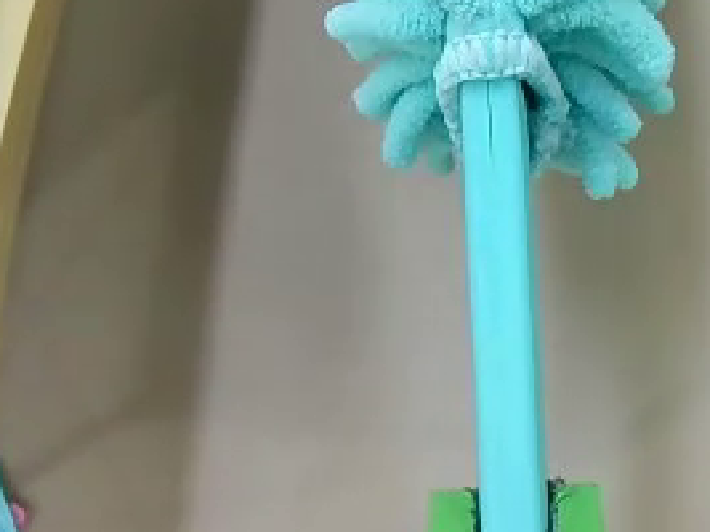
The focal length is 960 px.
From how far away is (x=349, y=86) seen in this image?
0.439 metres

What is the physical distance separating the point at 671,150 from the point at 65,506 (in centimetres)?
31.9

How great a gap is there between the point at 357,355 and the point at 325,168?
3.41 inches

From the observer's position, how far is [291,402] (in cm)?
40.9

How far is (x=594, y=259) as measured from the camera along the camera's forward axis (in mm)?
376

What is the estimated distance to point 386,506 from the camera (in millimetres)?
381

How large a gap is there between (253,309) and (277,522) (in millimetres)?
94

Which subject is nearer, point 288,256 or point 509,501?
point 509,501

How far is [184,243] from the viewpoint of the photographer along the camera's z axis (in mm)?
450

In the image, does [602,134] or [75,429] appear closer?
[602,134]

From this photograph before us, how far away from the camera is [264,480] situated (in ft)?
1.326

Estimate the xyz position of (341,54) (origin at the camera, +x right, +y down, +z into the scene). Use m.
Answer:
(-0.007, -0.099, 0.445)

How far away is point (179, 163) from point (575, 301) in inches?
8.03

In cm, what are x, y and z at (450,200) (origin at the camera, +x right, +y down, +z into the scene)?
(4.0, -2.7, 40.5)

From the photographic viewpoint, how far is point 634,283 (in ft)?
1.204

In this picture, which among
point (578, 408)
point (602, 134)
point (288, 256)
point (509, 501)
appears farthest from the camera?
point (288, 256)

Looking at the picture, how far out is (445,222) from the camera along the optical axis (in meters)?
0.403

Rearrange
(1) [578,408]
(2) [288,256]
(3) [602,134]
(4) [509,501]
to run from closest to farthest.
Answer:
1. (4) [509,501]
2. (3) [602,134]
3. (1) [578,408]
4. (2) [288,256]

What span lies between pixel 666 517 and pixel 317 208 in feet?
0.651

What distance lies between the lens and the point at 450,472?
1.230 feet

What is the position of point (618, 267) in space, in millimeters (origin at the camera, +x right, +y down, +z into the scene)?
(103, 0, 371)

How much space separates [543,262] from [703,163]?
0.250 ft

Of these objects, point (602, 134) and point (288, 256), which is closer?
point (602, 134)
